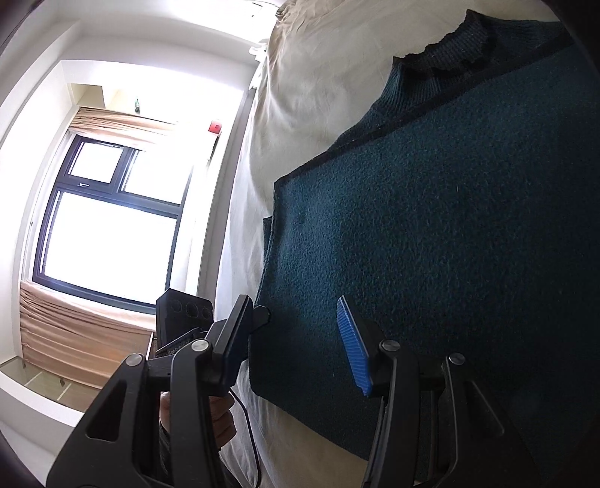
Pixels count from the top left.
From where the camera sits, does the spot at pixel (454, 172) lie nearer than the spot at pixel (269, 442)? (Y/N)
Y
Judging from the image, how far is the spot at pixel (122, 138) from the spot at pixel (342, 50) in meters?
About 2.52 meters.
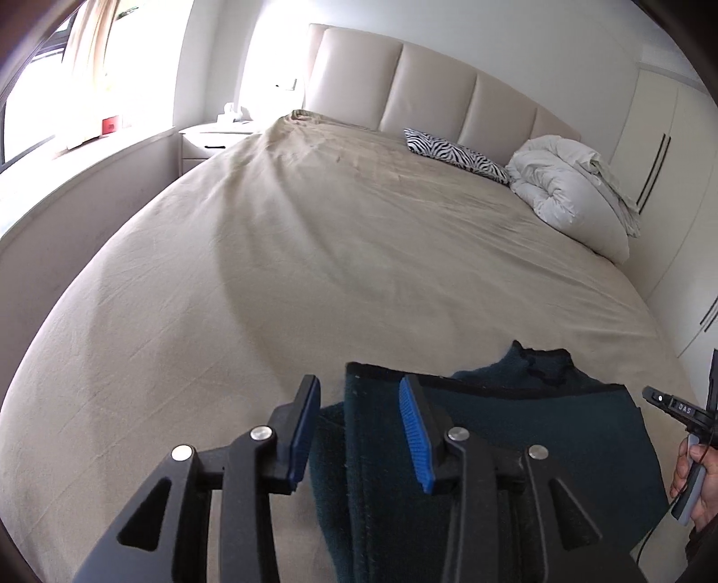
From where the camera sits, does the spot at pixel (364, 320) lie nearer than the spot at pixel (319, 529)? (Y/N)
N
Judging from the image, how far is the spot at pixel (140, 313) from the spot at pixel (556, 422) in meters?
About 0.41 meters.
